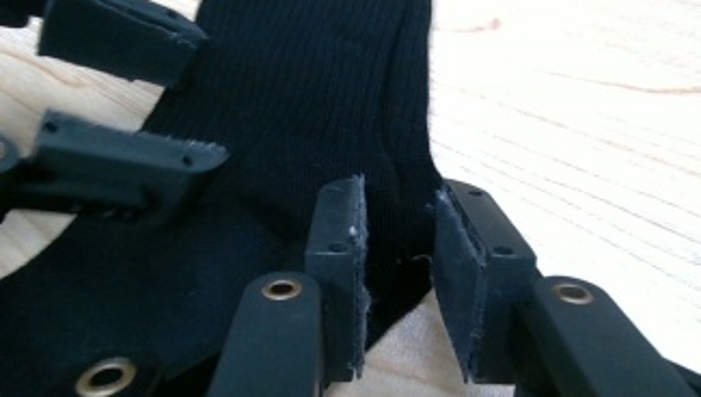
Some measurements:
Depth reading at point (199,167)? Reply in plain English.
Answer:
Point (199,167) sits about 108 mm away.
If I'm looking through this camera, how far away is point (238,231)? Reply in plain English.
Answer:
Roughly 121 mm from the viewpoint.
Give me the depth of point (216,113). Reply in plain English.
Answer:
Depth: 146 mm.
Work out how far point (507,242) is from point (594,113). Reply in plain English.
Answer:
Approximately 90 mm.
